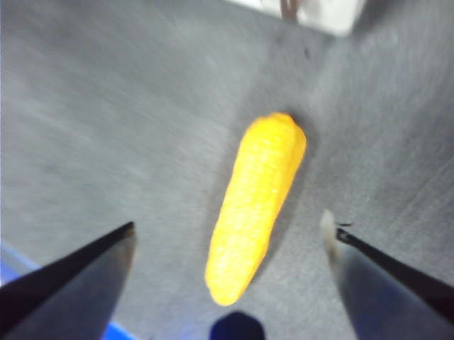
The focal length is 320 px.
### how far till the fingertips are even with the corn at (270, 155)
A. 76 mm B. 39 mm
A. 76 mm

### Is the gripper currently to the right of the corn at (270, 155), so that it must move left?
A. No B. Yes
A. No

